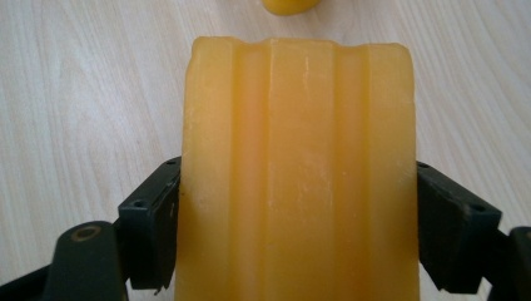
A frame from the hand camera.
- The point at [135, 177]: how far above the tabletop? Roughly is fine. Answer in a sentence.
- Measured up from the tabletop, the point at [135, 177] is at 0 millimetres.
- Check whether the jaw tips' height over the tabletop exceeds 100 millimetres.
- no
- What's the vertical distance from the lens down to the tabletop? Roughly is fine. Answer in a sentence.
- The camera is 170 millimetres above the tabletop.
